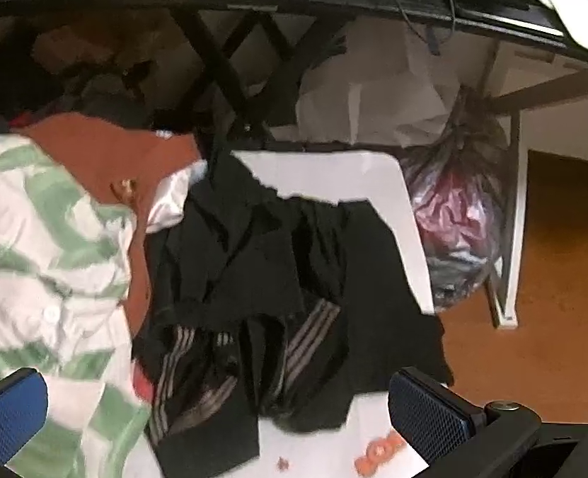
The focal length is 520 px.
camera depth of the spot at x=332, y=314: 497 millimeters
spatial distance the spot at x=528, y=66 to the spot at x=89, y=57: 1050 millimeters
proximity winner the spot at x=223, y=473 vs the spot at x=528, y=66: the spot at x=223, y=473
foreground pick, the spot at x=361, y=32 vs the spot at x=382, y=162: the spot at x=382, y=162
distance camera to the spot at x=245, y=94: 798 millimeters
